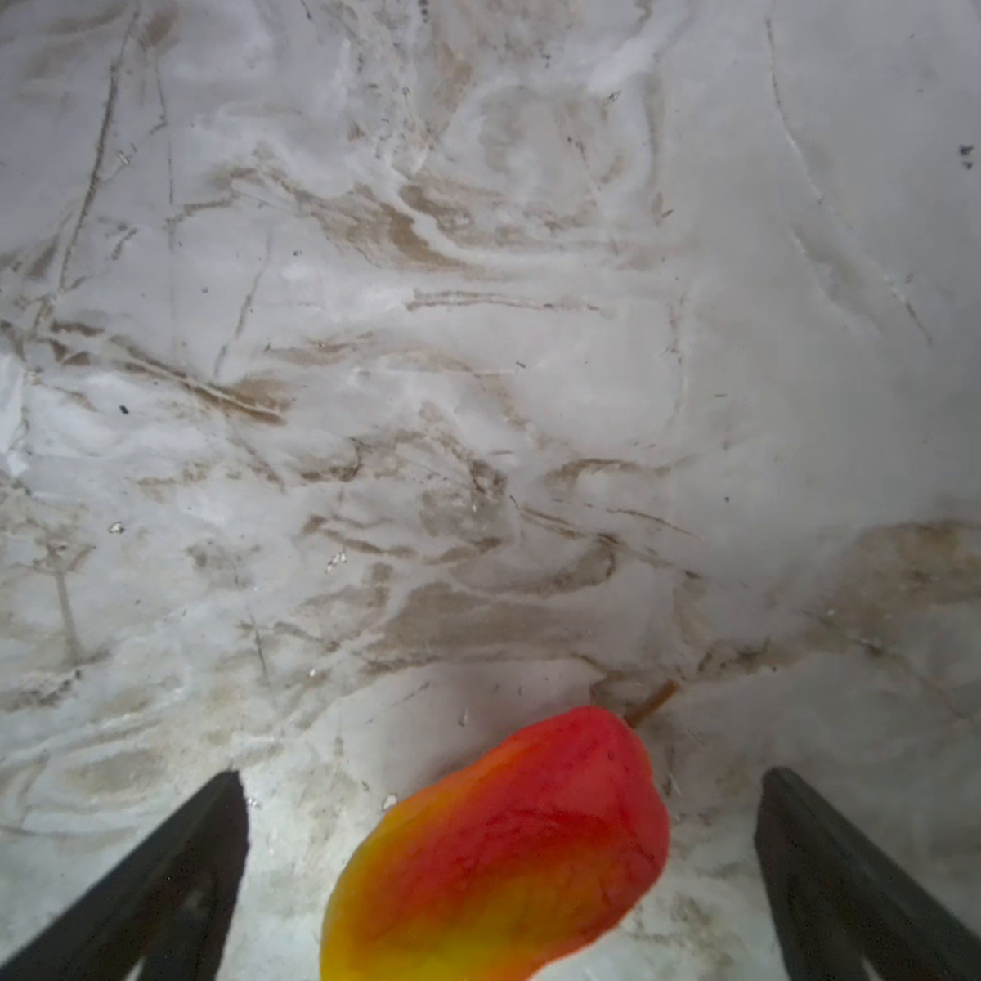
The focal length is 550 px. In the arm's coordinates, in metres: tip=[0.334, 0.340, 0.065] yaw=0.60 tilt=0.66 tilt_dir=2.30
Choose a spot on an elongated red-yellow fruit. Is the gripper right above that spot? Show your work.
Elongated red-yellow fruit: pixel (513, 860)
Where the gripper would land: (507, 768)
Offset right in the image ≈ 0.002 m
Offset up in the image ≈ -0.012 m
Image right, in the arm's axes = (cos(yaw), sin(yaw)) = (cos(0.60), sin(0.60)) = (0.825, 0.565)
Image up, in the arm's axes = (-sin(yaw), cos(yaw)) = (-0.565, 0.825)
Move = offset right × image right + offset up × image up = 0.002 × (0.825, 0.565) + (-0.012) × (-0.565, 0.825) = (0.008, -0.009) m
Target = tip + move = (0.334, 0.340) + (0.008, -0.009) = (0.342, 0.331) m
Distance to move = √(0.008² + (-0.009)²) = 0.012 m
Lined up (within 0.02 m)? 0.012 < 0.02, so yes
